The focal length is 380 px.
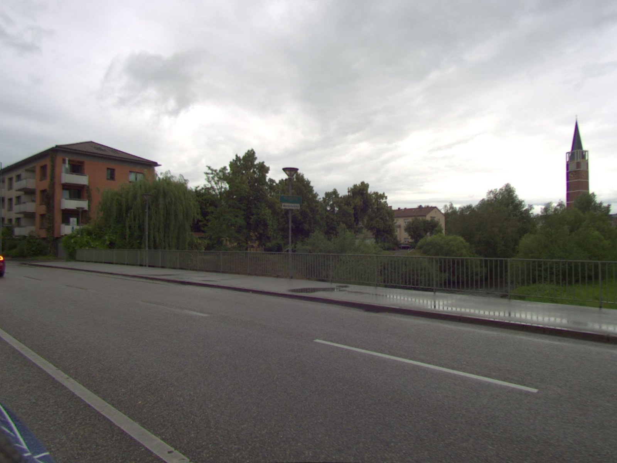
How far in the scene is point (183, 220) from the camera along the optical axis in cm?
3753

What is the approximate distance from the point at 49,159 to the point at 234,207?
71.3 ft

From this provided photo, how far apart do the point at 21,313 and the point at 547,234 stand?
55.3 metres

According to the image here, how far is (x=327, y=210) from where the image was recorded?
66086mm

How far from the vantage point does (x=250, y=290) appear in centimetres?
1204

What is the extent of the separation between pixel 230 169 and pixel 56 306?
4145cm

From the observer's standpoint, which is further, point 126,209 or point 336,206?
point 336,206

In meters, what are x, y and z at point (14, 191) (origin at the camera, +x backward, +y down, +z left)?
(-52.21, -5.27, 39.31)

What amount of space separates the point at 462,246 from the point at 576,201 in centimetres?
2477

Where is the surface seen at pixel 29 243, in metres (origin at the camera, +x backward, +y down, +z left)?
(-41.81, 1.21, 29.92)

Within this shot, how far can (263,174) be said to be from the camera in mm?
49093

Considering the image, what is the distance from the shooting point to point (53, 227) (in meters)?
42.6

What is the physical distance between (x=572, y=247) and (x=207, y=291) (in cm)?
4866

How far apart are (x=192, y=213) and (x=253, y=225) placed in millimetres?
9154

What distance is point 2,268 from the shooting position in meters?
16.7

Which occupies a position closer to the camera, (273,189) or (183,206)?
(183,206)

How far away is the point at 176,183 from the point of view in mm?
38236

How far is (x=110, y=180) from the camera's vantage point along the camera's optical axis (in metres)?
47.1

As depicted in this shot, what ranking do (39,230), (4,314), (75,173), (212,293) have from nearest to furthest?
1. (4,314)
2. (212,293)
3. (39,230)
4. (75,173)

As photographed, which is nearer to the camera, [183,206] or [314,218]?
[183,206]

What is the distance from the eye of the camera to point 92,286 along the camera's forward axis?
13970 millimetres

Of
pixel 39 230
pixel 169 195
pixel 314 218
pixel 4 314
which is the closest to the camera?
pixel 4 314

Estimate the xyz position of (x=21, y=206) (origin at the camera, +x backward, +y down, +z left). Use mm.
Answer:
(-47015, -2923, 34669)
